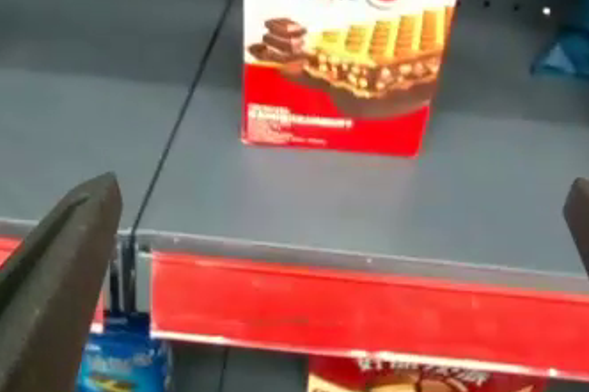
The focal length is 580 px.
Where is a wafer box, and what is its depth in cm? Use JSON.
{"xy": [355, 18], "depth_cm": 28.7}
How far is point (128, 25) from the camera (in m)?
0.426
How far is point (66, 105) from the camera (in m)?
0.342
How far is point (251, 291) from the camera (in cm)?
26.5
